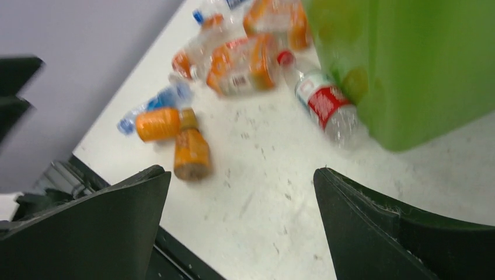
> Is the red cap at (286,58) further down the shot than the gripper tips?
No.
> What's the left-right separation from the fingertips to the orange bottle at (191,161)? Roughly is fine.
Maybe 9 cm to the left.
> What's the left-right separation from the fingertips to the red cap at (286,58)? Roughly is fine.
Maybe 8 cm to the right.
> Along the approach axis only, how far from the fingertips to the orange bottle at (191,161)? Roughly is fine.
17 cm from the fingertips.
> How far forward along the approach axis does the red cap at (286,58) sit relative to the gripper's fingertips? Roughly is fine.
About 35 cm, forward only.
